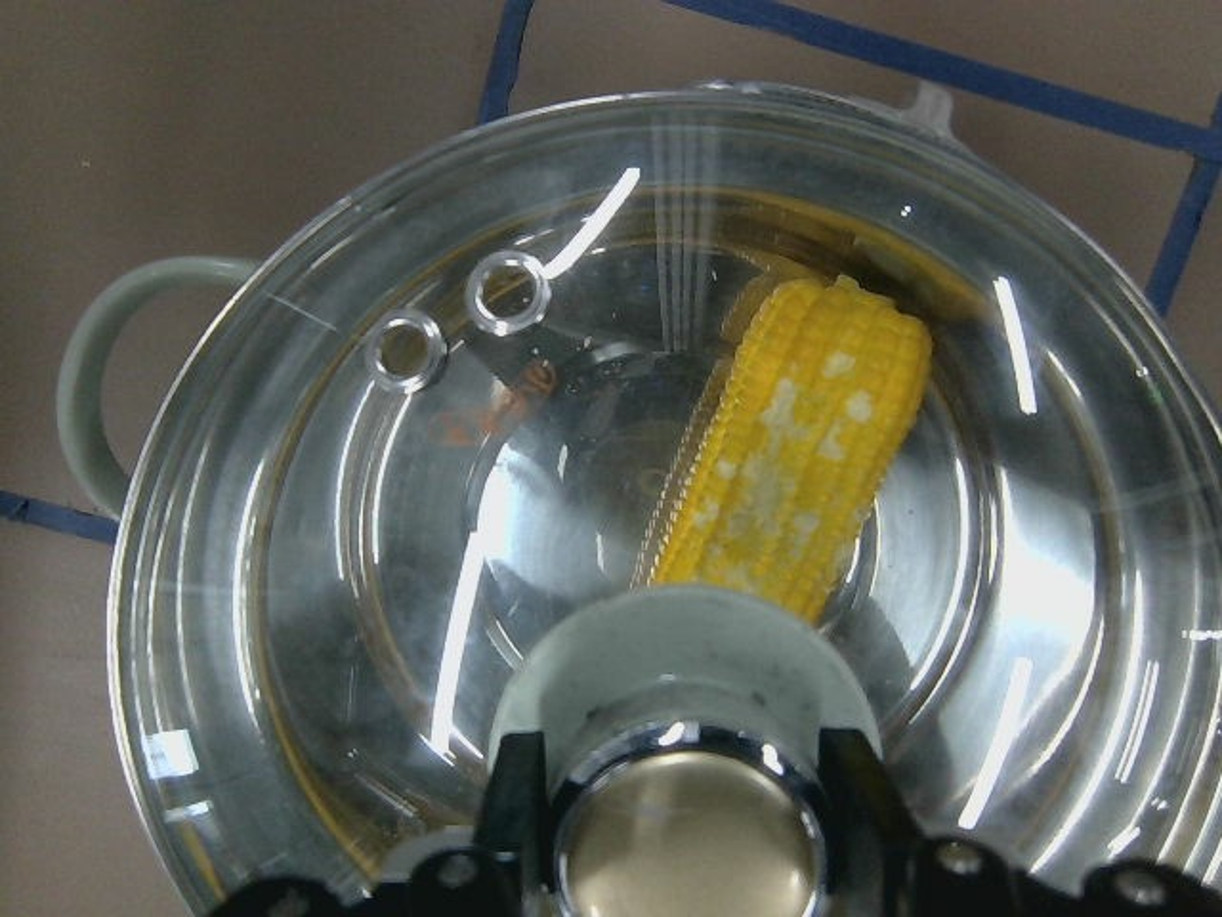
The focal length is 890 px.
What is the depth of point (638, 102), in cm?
17.9
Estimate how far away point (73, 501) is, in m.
0.334
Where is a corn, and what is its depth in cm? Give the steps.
Location: (825, 386)
Endpoints: (712, 412), (876, 488)
Apparent size = sqrt((876 - 712)^2 + (488 - 412)^2) = 181 px
Actual size: about 4.7 cm
Depth = focal length * actual size / apparent size = 890 * 4.7 / 181 = 23.1 cm
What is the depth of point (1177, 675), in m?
0.202
